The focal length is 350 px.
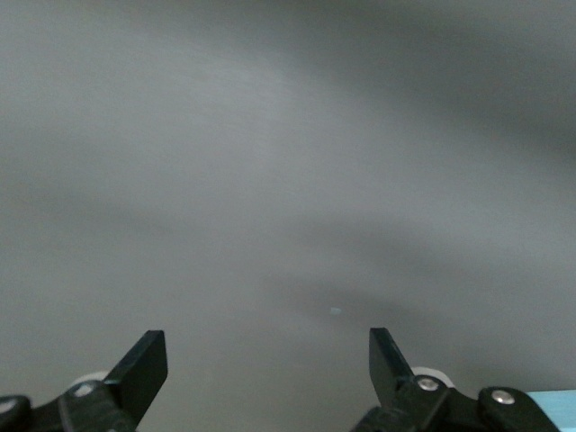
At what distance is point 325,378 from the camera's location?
1.473ft

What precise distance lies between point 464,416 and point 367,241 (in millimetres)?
314

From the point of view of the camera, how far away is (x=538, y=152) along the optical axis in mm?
372

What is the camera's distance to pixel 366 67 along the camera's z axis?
37.3 cm

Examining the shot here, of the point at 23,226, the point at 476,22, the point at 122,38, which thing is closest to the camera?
the point at 476,22

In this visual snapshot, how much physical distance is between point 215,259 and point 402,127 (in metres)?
0.27

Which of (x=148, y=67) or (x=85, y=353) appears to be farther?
(x=85, y=353)

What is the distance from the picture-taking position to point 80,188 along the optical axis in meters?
0.43

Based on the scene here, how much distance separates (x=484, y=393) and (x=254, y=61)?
0.37 meters

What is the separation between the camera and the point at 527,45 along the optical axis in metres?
0.35

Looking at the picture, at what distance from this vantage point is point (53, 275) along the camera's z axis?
0.46 metres

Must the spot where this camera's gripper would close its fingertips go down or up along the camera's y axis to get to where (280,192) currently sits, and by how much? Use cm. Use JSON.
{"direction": "up", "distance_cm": 9.5}

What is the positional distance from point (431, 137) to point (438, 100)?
3.9cm

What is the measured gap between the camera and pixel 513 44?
35.5 cm

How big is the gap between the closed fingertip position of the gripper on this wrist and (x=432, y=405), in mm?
85

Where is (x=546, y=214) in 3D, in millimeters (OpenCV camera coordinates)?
(284, -6, 384)

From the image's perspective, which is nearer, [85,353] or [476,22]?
[476,22]

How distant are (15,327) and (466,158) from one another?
62.2 centimetres

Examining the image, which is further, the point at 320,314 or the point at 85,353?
the point at 85,353

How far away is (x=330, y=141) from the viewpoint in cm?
39.2

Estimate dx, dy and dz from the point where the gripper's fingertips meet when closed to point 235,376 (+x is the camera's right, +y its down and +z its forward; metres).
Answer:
(-0.063, 0.146, 0.297)

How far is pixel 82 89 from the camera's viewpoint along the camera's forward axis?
1.337ft

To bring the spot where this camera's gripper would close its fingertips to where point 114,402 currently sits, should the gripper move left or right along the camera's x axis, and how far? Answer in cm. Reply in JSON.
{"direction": "left", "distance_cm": 4.4}

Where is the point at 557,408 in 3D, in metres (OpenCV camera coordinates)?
(0.318, 0.225, 0.414)

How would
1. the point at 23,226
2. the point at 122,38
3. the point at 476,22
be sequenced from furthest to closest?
1. the point at 23,226
2. the point at 122,38
3. the point at 476,22

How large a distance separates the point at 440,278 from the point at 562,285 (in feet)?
0.45

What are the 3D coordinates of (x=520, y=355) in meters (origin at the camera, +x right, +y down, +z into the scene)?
(0.278, 0.165, 0.418)
